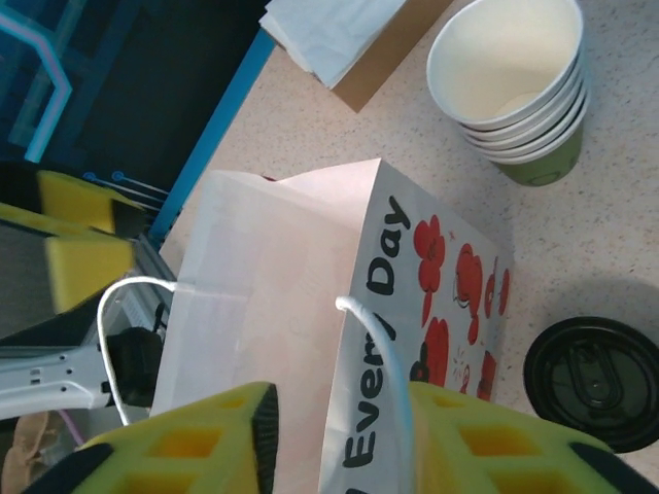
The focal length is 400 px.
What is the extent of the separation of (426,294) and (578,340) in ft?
0.57

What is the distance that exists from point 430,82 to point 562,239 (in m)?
0.20

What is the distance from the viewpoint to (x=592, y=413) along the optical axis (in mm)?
284

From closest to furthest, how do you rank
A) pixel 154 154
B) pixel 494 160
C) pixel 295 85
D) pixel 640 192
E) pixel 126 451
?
pixel 126 451, pixel 494 160, pixel 640 192, pixel 295 85, pixel 154 154

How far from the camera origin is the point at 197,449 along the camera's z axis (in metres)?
0.07

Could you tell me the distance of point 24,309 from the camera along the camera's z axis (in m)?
0.17

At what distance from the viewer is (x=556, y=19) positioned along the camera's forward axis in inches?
8.95

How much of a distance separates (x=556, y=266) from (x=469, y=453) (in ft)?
1.12

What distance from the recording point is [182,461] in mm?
59

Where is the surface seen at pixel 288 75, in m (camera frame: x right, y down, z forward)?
(-0.064, -0.265, 0.606)

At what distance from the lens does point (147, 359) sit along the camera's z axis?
1.554 feet

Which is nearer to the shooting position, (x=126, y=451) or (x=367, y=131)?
(x=126, y=451)

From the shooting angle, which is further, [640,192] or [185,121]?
[185,121]

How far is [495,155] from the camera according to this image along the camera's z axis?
282mm

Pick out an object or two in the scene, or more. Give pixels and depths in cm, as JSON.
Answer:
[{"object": "loose black lid", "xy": [595, 383], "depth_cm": 28.7}]

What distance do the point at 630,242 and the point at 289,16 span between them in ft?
1.56

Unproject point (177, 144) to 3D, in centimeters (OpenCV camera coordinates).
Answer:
(-27.1, -18.8, 70.9)

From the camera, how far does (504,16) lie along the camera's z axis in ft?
0.82
